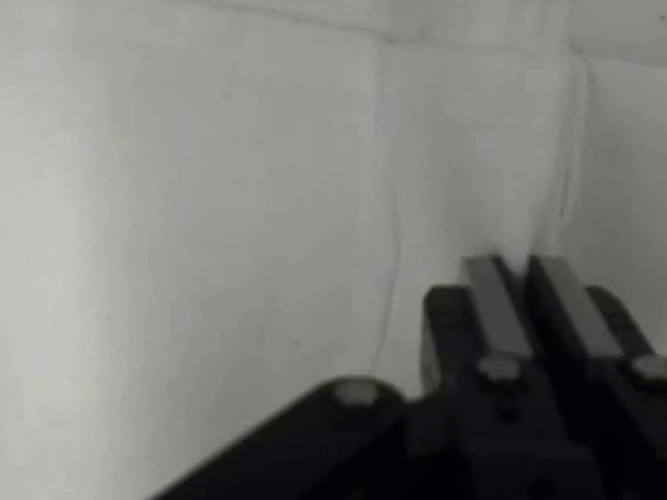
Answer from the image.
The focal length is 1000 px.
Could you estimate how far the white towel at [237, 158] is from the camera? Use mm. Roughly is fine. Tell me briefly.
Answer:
279 mm, roughly.
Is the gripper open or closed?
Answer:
Nearly closed
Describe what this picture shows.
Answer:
A dark robot gripper with grey finger pads reaches in from the lower right over a large, pale, creased surface that looks like white cloth.
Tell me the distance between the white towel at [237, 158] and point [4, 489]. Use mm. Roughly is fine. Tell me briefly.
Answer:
I get 115 mm.
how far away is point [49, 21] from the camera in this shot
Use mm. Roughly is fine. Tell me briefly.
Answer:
Close to 279 mm.
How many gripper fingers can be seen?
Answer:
There are two gripper fingers.
